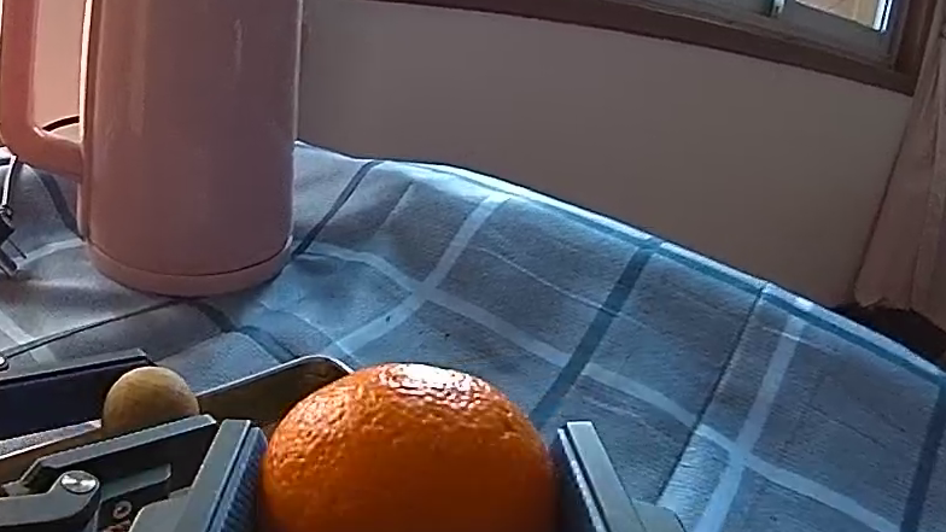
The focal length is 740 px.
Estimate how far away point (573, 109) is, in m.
1.409
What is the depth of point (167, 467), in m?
0.162
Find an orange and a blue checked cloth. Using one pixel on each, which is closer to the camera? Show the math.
Orange: pixel (403, 485), depth ≈ 9.5 cm
Blue checked cloth: pixel (812, 452), depth ≈ 32.9 cm
Depths: 9.5 < 32.9
Answer: orange
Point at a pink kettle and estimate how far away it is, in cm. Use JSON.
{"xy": [175, 153], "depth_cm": 40.5}
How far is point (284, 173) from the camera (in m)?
0.450
